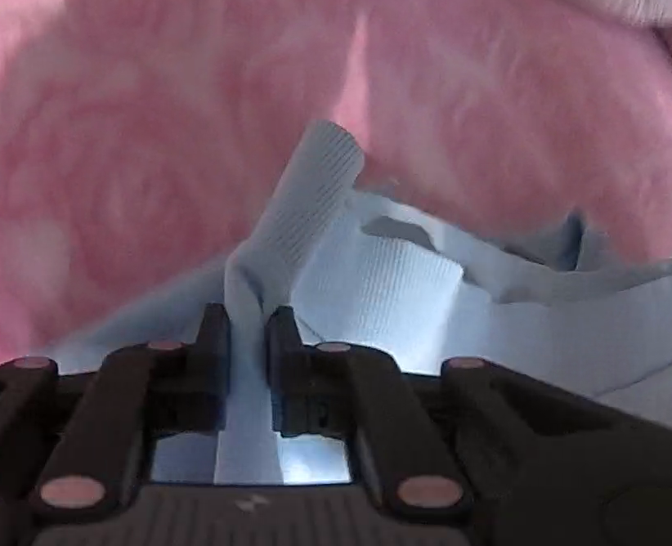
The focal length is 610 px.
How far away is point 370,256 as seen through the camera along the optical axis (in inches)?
8.86

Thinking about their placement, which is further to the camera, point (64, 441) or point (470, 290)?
point (470, 290)

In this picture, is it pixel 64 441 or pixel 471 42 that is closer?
pixel 64 441

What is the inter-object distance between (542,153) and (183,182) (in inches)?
12.10

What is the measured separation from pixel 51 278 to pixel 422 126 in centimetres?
26.0

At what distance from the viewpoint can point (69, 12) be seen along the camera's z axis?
278 mm

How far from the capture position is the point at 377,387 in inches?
3.60

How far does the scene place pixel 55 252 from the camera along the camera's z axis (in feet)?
0.731

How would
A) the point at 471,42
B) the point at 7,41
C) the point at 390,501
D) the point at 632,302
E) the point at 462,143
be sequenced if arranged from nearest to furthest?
the point at 390,501
the point at 7,41
the point at 632,302
the point at 462,143
the point at 471,42

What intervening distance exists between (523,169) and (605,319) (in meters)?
0.172

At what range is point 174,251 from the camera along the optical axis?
254 millimetres

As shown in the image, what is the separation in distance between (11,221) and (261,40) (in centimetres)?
19.5

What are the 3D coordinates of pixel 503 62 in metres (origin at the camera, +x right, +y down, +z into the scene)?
(0.150, -0.178, 0.496)

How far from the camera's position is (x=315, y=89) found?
350 millimetres

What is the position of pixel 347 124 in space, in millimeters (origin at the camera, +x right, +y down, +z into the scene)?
(7, -86, 349)

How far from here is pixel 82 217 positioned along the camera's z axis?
0.775ft

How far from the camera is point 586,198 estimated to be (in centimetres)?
47.0

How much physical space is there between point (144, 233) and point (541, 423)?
0.662 feet

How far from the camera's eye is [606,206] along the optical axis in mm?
482

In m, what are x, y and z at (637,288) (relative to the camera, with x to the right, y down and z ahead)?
(0.169, 0.014, 0.311)

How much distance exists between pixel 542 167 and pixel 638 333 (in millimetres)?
186

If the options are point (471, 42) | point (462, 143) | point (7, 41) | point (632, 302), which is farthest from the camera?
point (471, 42)

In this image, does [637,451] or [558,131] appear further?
[558,131]
